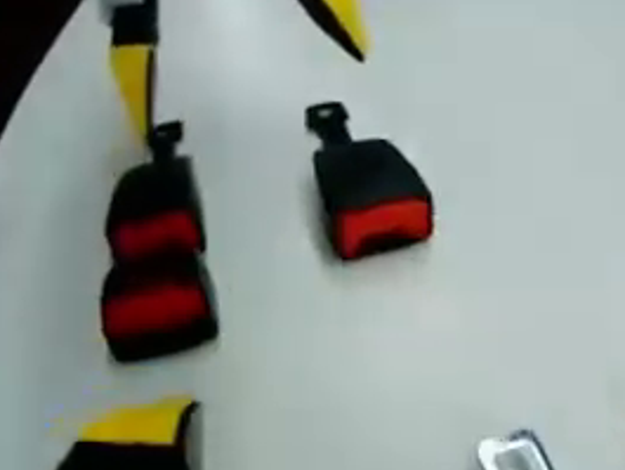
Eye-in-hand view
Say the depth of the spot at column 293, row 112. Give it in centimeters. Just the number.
36.0
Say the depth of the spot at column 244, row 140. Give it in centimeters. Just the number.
33.6
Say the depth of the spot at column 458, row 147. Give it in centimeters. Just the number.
30.1
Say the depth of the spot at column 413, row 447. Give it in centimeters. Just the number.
16.8
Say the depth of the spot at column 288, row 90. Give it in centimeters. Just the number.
38.5
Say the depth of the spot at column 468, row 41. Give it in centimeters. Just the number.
43.4
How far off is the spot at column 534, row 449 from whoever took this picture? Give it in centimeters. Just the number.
15.3
